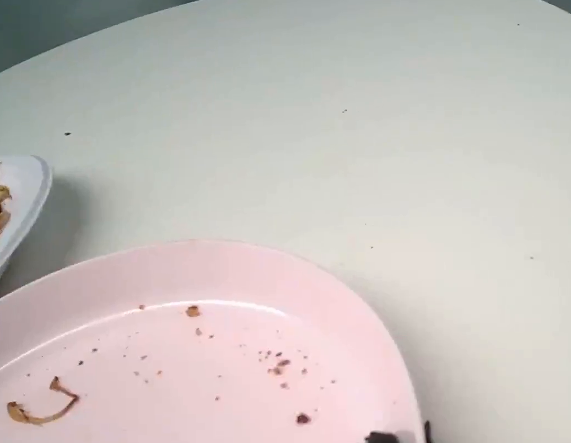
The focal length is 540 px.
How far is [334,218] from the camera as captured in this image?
20.7cm

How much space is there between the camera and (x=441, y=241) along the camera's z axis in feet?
0.570

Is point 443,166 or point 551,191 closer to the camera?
point 551,191

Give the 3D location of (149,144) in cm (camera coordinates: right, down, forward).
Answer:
(-8.0, -4.6, 33.8)

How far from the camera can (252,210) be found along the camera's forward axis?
0.232 m

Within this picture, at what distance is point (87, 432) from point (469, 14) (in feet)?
1.152

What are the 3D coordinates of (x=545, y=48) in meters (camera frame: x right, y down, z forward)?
(0.140, -0.100, 0.285)

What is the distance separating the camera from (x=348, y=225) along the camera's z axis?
199mm

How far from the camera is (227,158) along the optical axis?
284 mm

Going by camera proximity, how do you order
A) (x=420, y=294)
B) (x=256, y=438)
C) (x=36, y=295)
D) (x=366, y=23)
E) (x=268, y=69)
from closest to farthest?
(x=256, y=438) < (x=420, y=294) < (x=36, y=295) < (x=268, y=69) < (x=366, y=23)

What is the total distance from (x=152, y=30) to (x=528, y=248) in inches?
22.78

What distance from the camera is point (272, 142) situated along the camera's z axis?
0.284 meters

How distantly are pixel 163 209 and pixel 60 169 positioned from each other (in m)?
0.130

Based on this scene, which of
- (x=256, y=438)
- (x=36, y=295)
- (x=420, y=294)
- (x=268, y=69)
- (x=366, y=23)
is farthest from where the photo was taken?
(x=366, y=23)

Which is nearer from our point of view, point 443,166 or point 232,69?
point 443,166

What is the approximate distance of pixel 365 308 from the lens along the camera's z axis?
0.457 ft

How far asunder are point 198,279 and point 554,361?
0.122 m

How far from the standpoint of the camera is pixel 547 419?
0.351 feet

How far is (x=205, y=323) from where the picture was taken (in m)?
0.182

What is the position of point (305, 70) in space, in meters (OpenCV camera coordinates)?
(0.012, -0.099, 0.365)

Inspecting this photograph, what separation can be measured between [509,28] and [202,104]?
0.652ft

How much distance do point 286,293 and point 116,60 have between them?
466mm

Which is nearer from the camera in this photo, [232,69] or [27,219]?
[27,219]
